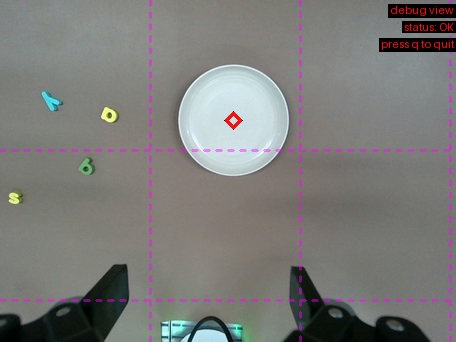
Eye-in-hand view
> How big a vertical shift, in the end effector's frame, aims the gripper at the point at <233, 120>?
up by 12 centimeters
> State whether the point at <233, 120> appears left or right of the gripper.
right
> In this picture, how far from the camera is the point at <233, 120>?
51 centimeters
